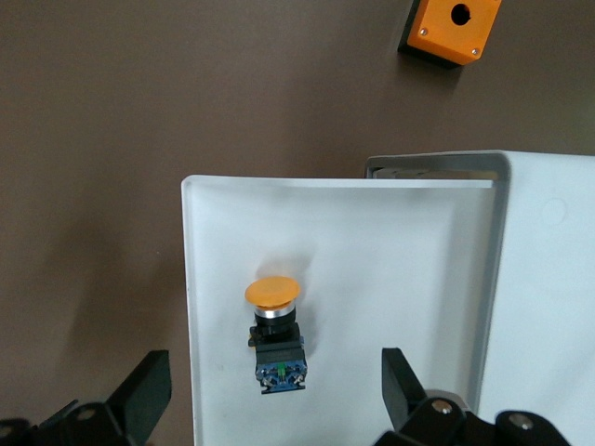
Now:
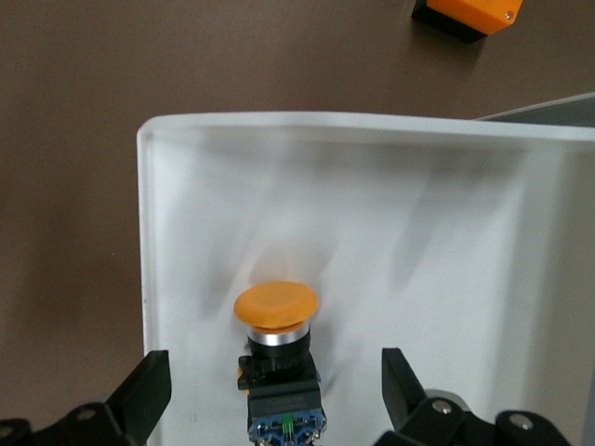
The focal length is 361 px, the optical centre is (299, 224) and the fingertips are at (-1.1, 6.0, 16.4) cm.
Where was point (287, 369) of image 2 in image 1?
[279, 333]
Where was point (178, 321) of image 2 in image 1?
[209, 303]
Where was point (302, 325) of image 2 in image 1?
[289, 304]
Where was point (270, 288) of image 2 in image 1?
[268, 281]
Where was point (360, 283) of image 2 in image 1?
[333, 277]
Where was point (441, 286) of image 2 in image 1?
[394, 279]
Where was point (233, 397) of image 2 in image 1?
[247, 354]
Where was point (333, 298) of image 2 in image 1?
[314, 287]
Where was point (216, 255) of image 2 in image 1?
[234, 259]
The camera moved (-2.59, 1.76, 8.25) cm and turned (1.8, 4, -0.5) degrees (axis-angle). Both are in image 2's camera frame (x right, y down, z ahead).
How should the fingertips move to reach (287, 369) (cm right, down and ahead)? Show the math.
Same point in image 1: (279, 333)
Lens distortion: small
Without the rotation = (279, 333) rotated by (-1.8, -4, 0.5) degrees = (252, 346)
Shift in x = 252 − 287 = -35 px
Pixels from centre = 252 − 299 = -47 px
Depth = (focal length × move right − pixels from centre × move ahead) / shift = (361 × (-2.59) − (-47) × 8.25) / (-35) = (-934.99 − (-387.75)) / (-35) = -547.24 / (-35) = 15.6 cm
Right of the camera = (x − centre x) × depth / focal length = (287 − 299) × 15.6 / 361 = -0.5 cm
Down from the camera = (y − centre y) × depth / focal length = (369 − 224) × 15.6 / 361 = 6.3 cm
Offset = (right, down, depth) − fingertips = (-0.5, 6.3, 15.6) − (-1.1, 6.0, 16.4) = (0.6, 0.3, -0.8) cm
Between the fingers? yes
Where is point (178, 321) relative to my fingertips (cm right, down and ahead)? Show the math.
Same point in image 1: (209, 303)
Lens distortion: small
Without the rotation = (209, 303) rotated by (-1.8, -4, 0.5) degrees = (180, 316)
Shift in y = 316 − 321 = -5 px, too small to triangulate
Depth ≈ 17.7 cm
Right of the camera = (x − centre x) × depth / focal length = (178 − 299) × 17.7 / 361 = -5.9 cm
Down from the camera = (y − centre y) × depth / focal length = (321 − 224) × 17.7 / 361 = 4.8 cm
Offset = (right, down, depth) − fingertips = (-5.9, 4.8, 17.7) − (-1.1, 6.0, 16.4) = (-4.8, -1.2, 1.3) cm
Between the fingers? maybe
